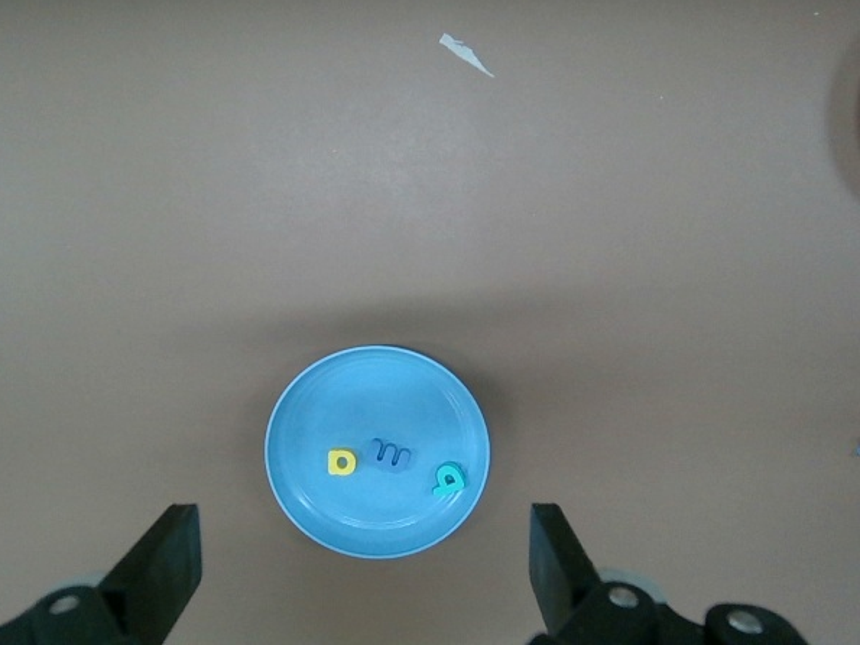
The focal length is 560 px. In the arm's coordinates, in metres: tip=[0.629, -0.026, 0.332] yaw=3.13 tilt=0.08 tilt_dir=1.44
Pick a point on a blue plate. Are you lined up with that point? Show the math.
Blue plate: pixel (379, 446)
Spot straight below the gripper: (394, 310)
Error right in the picture ≈ -0.016 m
Error up in the picture ≈ -0.123 m
Picture right, in the arm's axes = (cos(yaw), sin(yaw)) = (cos(3.13), sin(3.13)) = (-1.000, 0.012)
Picture up, in the arm's axes = (-sin(yaw), cos(yaw)) = (-0.012, -1.000)
Move = error right × picture right + error up × picture up = -0.016 × (-1.000, 0.012) + (-0.123) × (-0.012, -1.000) = (0.017, 0.123) m
Target = tip + move = (0.629, -0.026) + (0.017, 0.123) = (0.646, 0.097) m
Length of the move = √(0.017² + 0.123²) = 0.124 m
Lined up (within 0.02 m)? 0.124 ≥ 0.02, so no
